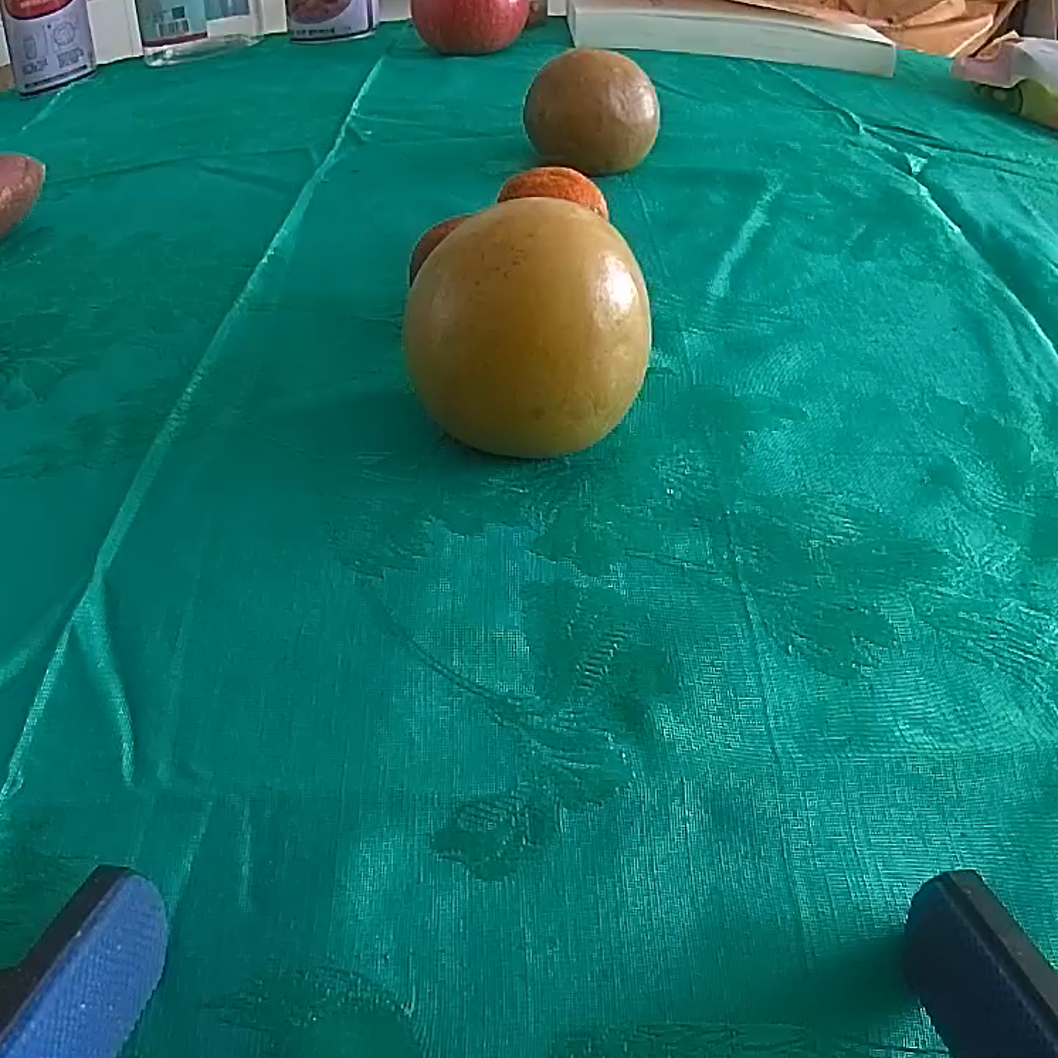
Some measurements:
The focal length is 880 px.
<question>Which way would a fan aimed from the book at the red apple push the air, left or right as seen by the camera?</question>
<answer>left</answer>
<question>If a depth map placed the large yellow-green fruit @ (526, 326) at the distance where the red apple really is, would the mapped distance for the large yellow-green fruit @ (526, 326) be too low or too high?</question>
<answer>too high</answer>
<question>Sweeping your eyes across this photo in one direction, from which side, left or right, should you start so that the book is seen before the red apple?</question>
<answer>right</answer>
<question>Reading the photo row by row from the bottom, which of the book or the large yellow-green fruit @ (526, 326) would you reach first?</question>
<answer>the large yellow-green fruit</answer>
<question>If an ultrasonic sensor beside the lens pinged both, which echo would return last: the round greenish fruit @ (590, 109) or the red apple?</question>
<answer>the red apple</answer>
